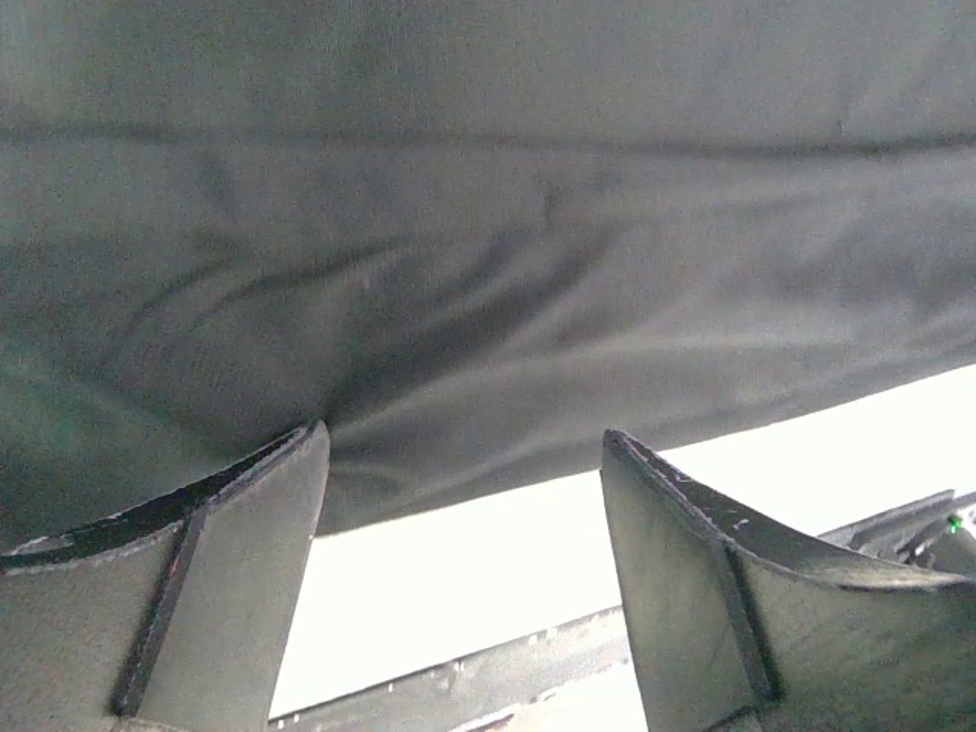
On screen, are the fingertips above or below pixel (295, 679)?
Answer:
above
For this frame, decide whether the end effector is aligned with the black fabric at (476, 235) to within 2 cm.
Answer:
nope
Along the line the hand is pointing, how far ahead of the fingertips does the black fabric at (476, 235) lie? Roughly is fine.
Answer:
3 cm
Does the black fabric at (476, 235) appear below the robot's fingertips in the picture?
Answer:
nope
